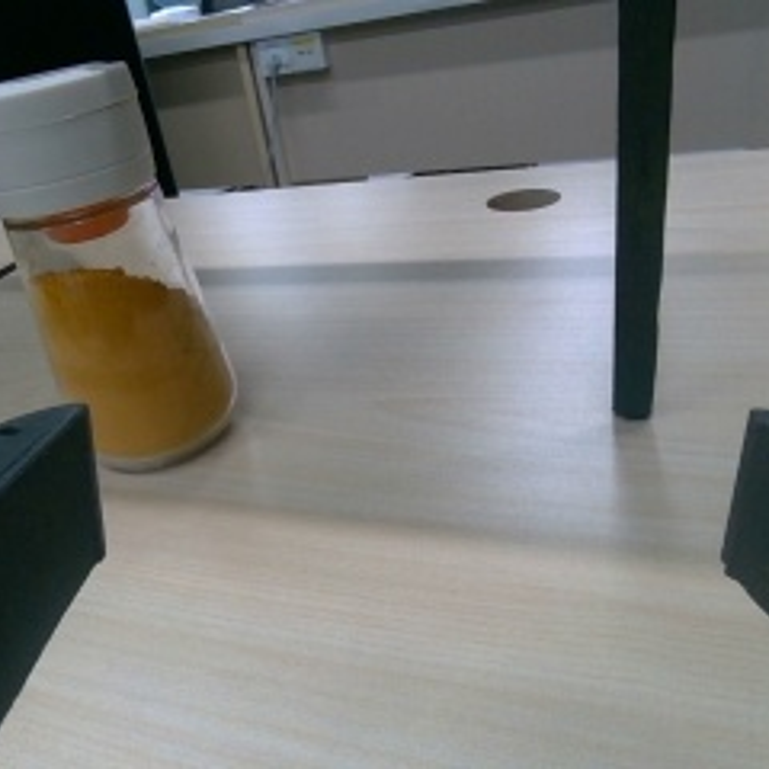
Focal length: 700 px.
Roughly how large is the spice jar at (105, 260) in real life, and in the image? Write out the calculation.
Actual size: about 11.7 cm
Opposite edges: (31, 77), (184, 454)
Apparent size = sqrt((184 - 31)^2 + (454 - 77)^2) = 407 px
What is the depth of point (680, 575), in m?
0.158
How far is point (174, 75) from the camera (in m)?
1.742
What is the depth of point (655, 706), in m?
0.133
